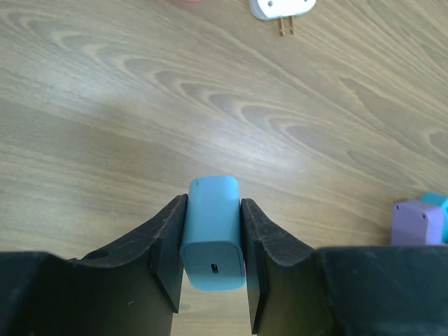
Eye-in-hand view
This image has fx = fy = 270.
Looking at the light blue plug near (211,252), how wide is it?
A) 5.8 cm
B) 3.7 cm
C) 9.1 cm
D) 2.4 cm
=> D)
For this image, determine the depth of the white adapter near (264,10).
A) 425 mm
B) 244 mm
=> B)
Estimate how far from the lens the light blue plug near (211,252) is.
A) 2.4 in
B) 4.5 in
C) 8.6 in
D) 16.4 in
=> B)
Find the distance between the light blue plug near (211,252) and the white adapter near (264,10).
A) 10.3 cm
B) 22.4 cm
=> B)
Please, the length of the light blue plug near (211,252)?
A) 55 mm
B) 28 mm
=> A)
